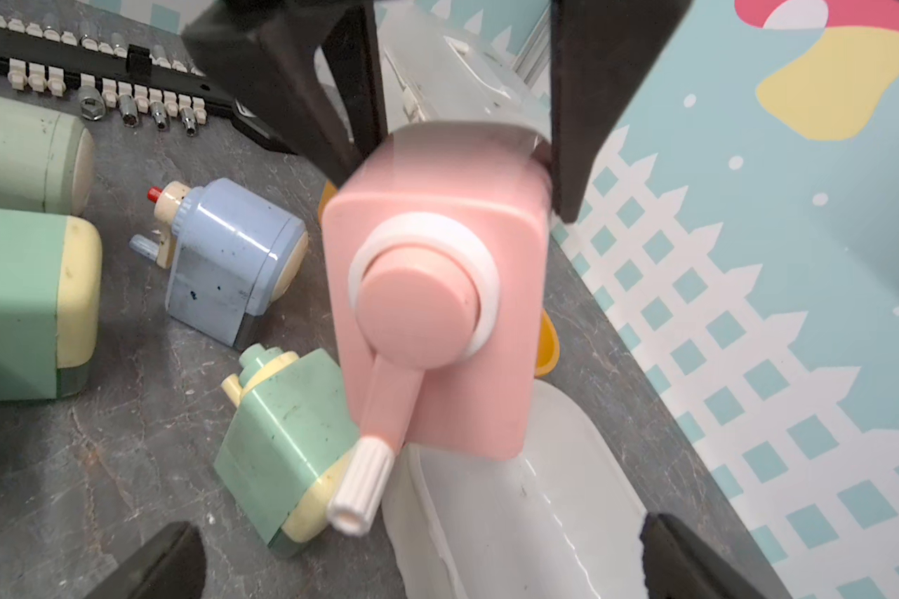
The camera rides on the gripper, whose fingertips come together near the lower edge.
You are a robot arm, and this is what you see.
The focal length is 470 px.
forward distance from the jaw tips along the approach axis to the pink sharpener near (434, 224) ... 0.03 metres.
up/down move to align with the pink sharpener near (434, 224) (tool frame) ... Up 0.05 metres.
